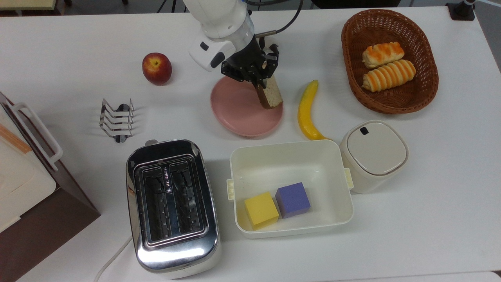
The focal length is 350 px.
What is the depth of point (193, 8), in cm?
55.8
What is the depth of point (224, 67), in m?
0.763
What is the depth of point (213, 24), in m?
0.589
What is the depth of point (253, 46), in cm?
67.5
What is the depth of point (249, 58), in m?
0.687
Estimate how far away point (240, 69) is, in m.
0.740
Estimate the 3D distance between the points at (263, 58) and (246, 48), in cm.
6.5
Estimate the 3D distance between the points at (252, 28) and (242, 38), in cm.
3.3
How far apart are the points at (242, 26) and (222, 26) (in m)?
0.038
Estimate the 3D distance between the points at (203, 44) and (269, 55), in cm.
15.4
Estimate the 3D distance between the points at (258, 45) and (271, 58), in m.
0.047
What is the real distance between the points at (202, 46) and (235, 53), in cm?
6.4
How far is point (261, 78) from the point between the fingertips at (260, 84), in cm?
4.9
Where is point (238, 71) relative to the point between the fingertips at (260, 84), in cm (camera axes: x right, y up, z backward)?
-5.3, 2.5, 3.3
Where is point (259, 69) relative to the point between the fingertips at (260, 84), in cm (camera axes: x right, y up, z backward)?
-0.5, 2.3, 6.7
